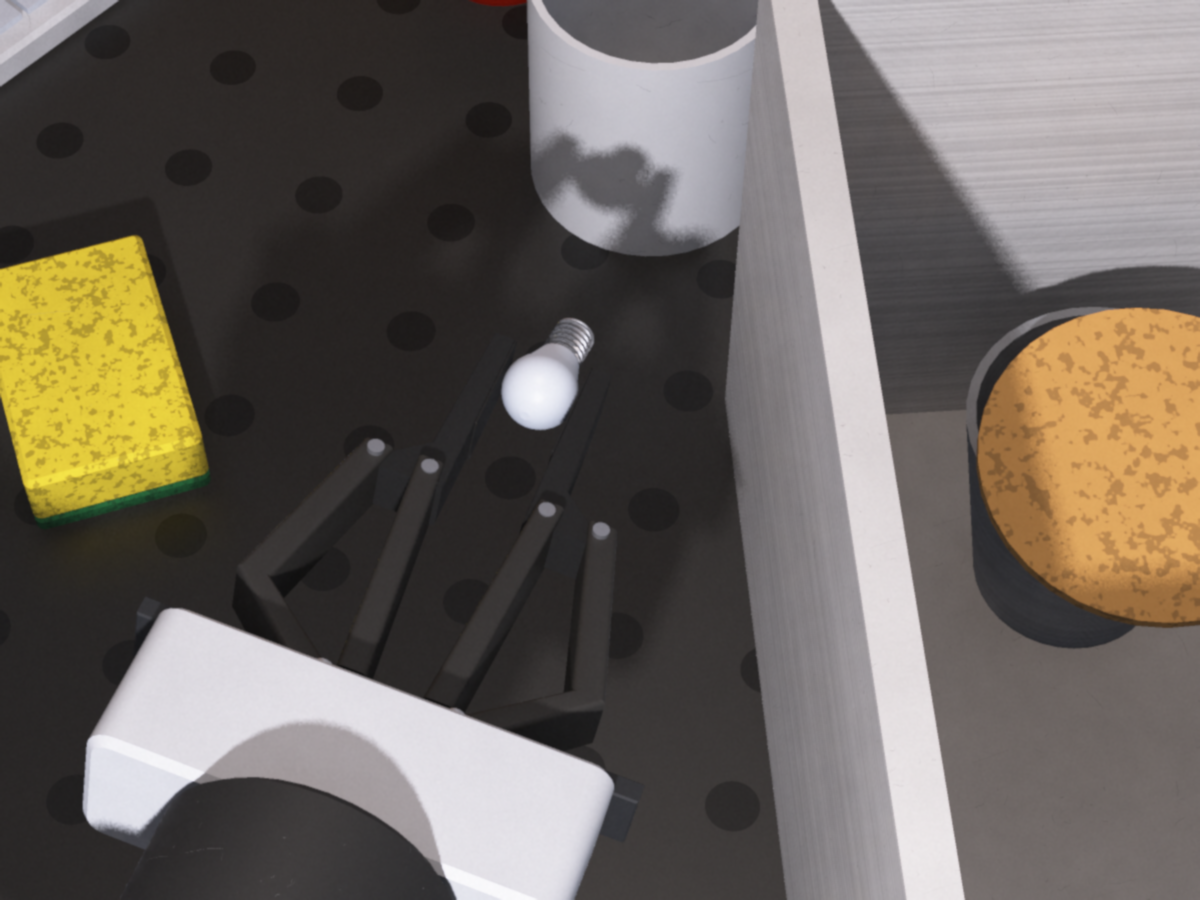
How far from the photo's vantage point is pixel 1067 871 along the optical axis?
2.637ft

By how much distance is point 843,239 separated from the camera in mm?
663

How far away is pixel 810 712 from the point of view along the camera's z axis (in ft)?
2.344

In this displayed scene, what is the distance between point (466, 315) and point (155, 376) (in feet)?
0.375

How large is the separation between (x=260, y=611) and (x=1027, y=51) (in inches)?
10.75

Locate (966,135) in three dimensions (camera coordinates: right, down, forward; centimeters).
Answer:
(10.8, -9.3, 77.4)

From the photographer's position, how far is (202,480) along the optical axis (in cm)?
87.7

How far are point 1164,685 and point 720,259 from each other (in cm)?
22.0

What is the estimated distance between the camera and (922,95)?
757 mm

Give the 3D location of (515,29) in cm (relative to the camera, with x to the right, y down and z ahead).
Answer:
(-3.2, -15.9, 99.4)

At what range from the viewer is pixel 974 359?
87.2 centimetres

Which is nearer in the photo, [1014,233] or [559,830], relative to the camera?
[559,830]

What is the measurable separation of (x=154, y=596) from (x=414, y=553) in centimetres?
20.8

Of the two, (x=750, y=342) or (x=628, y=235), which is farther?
(x=628, y=235)

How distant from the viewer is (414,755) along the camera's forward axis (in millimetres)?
613

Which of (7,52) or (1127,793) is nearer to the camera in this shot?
(1127,793)

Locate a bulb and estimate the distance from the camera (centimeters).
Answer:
(548, 377), 71.2 centimeters

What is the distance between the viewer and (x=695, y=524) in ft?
2.869
